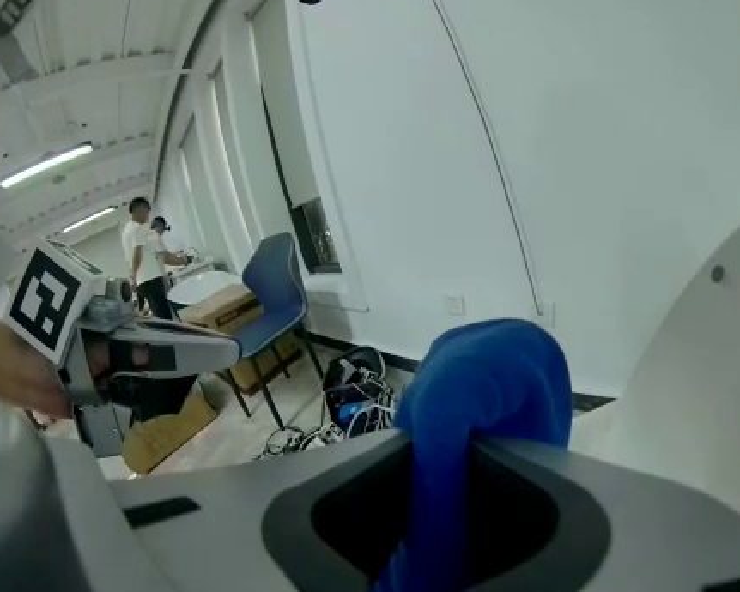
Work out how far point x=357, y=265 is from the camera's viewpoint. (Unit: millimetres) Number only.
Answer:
1270
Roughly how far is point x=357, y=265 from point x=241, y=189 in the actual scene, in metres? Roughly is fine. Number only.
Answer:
1.77
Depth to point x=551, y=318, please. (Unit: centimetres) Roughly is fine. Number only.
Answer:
68
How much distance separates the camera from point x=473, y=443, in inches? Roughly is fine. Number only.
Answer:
3
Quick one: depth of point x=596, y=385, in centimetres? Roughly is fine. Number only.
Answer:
63
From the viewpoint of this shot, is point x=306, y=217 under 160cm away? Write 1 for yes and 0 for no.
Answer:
0
